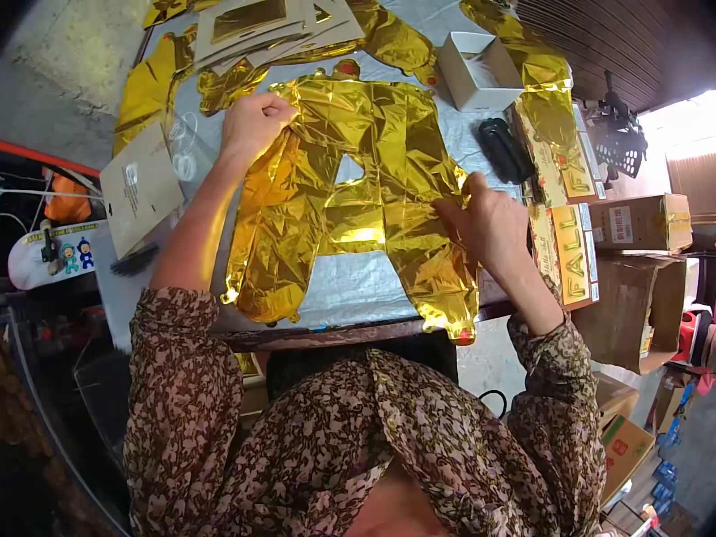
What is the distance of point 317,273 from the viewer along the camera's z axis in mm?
373

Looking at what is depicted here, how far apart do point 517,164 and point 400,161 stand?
0.192 meters

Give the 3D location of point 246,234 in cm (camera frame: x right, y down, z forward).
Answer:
(-15.8, -4.8, 36.6)

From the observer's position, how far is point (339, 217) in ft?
1.227

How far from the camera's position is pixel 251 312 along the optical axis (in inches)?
14.34

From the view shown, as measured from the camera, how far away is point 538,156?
34.7 centimetres

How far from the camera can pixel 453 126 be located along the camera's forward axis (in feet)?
1.214

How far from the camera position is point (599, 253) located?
1.142 metres

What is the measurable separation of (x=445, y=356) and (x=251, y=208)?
0.479 meters

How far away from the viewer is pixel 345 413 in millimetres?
242

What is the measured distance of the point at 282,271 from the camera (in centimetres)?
36.9

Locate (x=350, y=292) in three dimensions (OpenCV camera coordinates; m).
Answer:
(-0.011, 0.033, 0.375)

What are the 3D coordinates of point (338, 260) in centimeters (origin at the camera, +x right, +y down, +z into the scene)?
(-2.6, -1.1, 37.5)

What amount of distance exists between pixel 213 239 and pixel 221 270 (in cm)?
8.7

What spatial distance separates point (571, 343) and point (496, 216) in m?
0.195

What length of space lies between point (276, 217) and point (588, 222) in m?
0.538

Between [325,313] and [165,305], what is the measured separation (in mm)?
208

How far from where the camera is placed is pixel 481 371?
116.5cm
